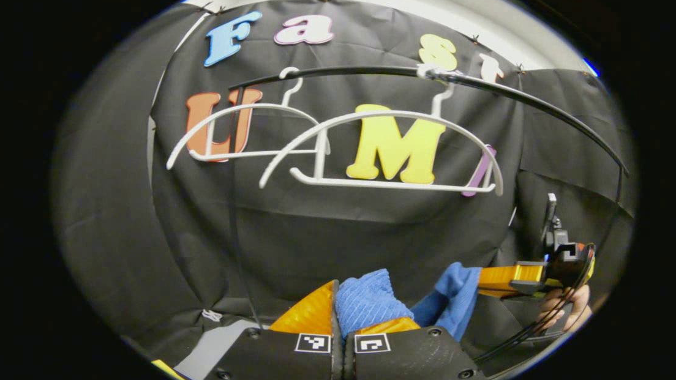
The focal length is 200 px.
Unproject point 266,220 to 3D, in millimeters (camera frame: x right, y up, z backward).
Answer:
(-267, -128, -689)

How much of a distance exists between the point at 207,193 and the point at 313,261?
52.5 cm

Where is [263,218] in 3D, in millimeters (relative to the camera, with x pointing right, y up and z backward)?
(-279, -120, -687)

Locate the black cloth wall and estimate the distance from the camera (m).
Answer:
[322,230], 0.704 m

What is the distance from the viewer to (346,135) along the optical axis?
632 millimetres

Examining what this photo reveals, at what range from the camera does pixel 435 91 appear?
58.4 cm

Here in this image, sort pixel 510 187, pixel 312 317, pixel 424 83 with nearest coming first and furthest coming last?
1. pixel 312 317
2. pixel 424 83
3. pixel 510 187

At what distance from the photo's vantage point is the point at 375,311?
0.085m

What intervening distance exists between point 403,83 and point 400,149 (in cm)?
28.4

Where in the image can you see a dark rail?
[506,92]

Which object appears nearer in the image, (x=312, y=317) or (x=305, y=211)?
(x=312, y=317)

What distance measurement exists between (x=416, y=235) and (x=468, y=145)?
0.466 m

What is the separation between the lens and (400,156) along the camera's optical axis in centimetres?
64.2

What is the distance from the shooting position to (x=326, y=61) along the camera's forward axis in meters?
0.557

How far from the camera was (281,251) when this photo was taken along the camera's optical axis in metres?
0.725

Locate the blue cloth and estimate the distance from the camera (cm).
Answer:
(371, 300), 9.5 cm

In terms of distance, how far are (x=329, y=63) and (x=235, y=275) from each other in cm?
112.2

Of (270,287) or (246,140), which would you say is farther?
(270,287)

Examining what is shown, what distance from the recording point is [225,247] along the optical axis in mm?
724

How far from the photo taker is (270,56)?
0.529m
